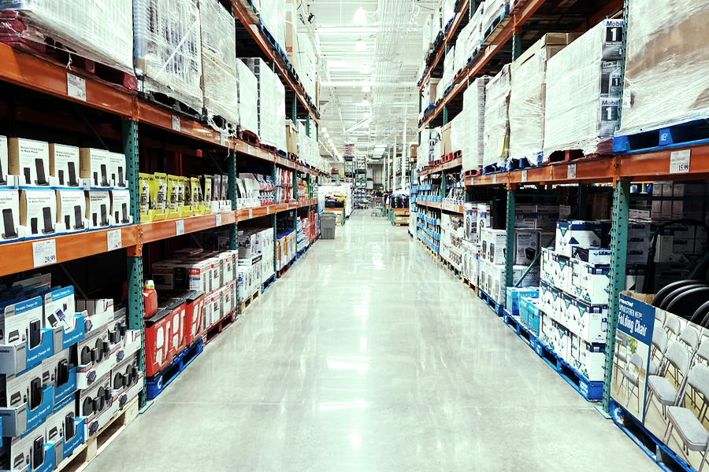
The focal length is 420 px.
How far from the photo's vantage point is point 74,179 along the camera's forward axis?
2.13 metres

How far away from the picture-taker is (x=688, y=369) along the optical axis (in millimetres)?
1999

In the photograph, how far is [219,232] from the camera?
516 centimetres

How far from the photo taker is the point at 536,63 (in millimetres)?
3623

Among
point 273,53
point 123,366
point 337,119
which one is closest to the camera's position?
point 123,366

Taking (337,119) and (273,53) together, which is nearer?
(273,53)

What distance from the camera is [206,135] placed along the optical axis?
3.75 meters

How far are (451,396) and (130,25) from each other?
3.10m

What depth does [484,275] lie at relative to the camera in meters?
5.45

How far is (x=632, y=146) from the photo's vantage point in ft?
8.16

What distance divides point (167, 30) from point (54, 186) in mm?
1408

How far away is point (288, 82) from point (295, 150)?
1.21m

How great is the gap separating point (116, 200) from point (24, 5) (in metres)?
1.09

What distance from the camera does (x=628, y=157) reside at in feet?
8.36

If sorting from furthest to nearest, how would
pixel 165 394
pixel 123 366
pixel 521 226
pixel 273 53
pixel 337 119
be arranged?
pixel 337 119
pixel 273 53
pixel 521 226
pixel 165 394
pixel 123 366

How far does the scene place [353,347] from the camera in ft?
13.0

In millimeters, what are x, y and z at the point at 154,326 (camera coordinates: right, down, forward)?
(-1360, 612, 2867)

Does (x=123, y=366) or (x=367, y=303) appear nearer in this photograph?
(x=123, y=366)

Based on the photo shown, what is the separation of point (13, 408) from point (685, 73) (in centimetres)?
325

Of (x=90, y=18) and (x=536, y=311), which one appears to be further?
(x=536, y=311)

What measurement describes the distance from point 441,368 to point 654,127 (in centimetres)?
227

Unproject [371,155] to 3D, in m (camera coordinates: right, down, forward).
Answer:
(1.61, -7.68, 40.22)

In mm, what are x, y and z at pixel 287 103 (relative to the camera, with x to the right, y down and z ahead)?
(-1506, -2968, 9453)
